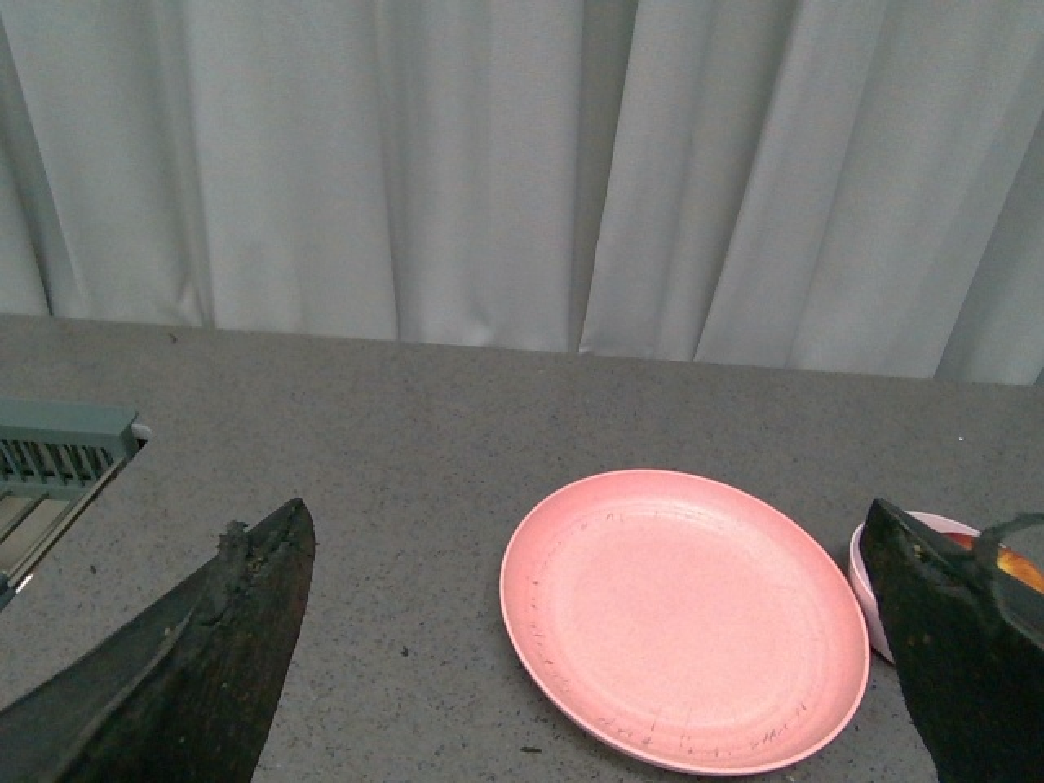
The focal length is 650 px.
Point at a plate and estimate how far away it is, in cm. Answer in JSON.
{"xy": [685, 617], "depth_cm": 42.0}
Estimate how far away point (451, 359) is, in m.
0.702
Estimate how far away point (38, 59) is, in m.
0.577
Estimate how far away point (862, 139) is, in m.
0.583
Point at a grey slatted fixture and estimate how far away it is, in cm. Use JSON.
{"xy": [57, 457], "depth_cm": 58.0}
